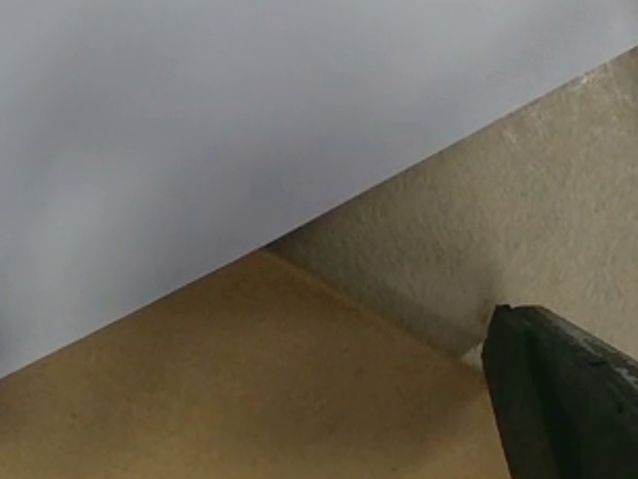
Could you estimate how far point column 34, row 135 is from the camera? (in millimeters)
138
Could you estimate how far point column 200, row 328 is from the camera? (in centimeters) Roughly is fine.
15
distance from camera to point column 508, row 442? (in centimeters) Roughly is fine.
15
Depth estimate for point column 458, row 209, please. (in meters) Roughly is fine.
0.15
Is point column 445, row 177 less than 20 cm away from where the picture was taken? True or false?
True
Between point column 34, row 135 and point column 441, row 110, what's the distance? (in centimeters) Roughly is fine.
6
